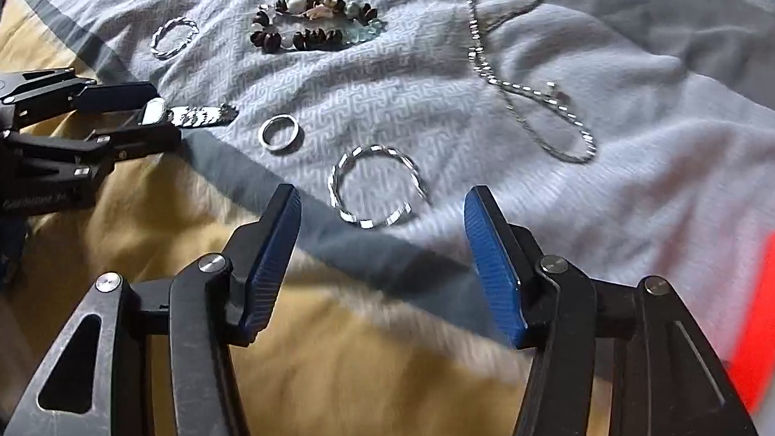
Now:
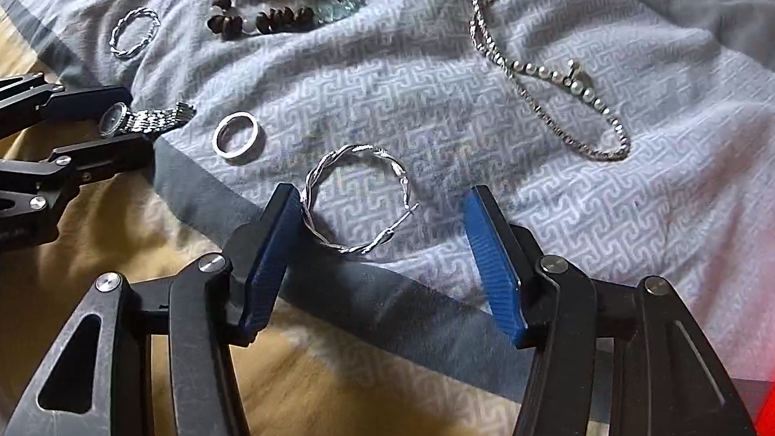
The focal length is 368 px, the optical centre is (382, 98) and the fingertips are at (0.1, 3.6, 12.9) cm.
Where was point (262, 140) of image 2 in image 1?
[301, 136]
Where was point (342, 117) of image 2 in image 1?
[368, 120]
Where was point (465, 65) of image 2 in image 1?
[465, 83]
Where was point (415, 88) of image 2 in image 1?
[425, 100]
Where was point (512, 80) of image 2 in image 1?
[502, 97]
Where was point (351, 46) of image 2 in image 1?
[375, 65]
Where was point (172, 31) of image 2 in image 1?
[213, 40]
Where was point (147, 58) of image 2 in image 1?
[184, 60]
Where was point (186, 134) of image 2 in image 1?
[231, 130]
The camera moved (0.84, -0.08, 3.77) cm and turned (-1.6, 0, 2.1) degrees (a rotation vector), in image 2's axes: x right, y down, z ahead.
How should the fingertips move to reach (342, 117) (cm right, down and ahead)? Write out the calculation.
Same point in image 1: (368, 120)
Lens distortion: small
Without the rotation = (368, 120) rotated by (1.6, 0, -2.1) degrees = (369, 110)
Parallax in x = 369 - 342 = 27 px
Pixels from centre = 369 - 382 = -13 px
Depth = (focal length * move right - pixels from centre * move ahead) / parallax = (368 * 0.84 - (-13) * 3.77) / 27 = (309.12 - (-49.01)) / 27 = 358.13 / 27 = 13.3 cm
Right of the camera = (x - centre x) * depth / focal length = (342 - 382) * 13.3 / 368 = -1.4 cm
Down from the camera = (y - centre y) * depth / focal length = (117 - 98) * 13.3 / 368 = 0.7 cm
From the fingertips = (right, down, depth) - fingertips = (-1.4, 0.7, 13.3) - (0.1, 3.6, 12.9) = (-1.5, -2.9, 0.4) cm
Between the fingers? no
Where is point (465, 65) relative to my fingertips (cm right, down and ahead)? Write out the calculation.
Same point in image 1: (465, 83)
Lens distortion: small
Without the rotation = (465, 83) rotated by (1.6, 0, -2.1) degrees = (464, 70)
Parallax in y = 70 - 65 = 5 px, too small to triangulate
Depth ≈ 15.0 cm
Right of the camera = (x - centre x) * depth / focal length = (465 - 382) * 15.0 / 368 = 3.4 cm
Down from the camera = (y - centre y) * depth / focal length = (65 - 98) * 15.0 / 368 = -1.3 cm
From the fingertips = (right, down, depth) - fingertips = (3.4, -1.3, 15.0) - (0.1, 3.6, 12.9) = (3.3, -4.9, 2.1) cm
Between the fingers? no
